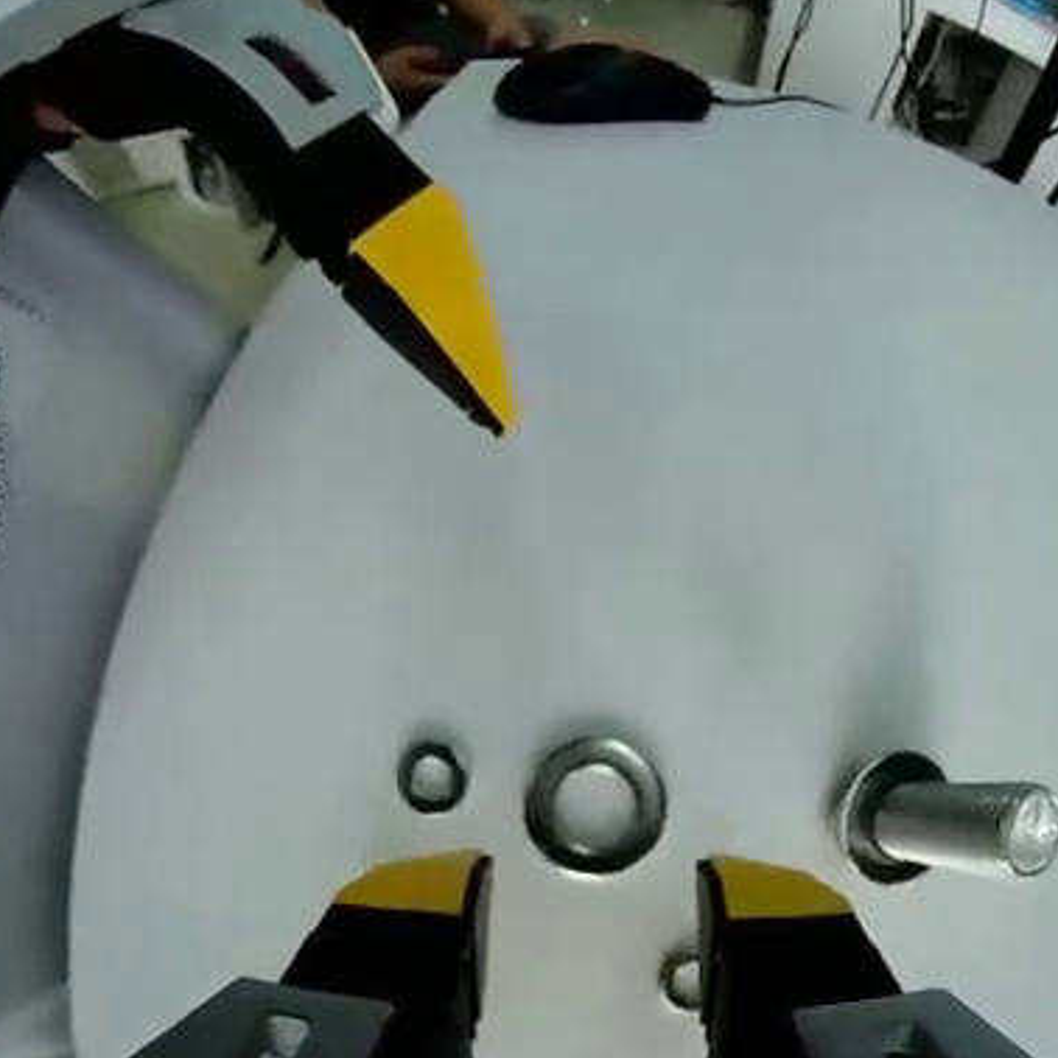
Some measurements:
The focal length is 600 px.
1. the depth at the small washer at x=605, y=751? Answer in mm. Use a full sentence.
From the viewpoint of this photo, the small washer at x=605, y=751 is 148 millimetres away.
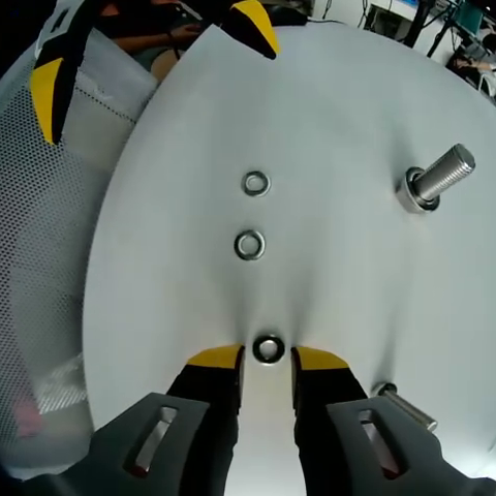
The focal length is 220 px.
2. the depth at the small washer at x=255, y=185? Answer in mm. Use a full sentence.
From the viewpoint of this photo, the small washer at x=255, y=185 is 140 millimetres away.
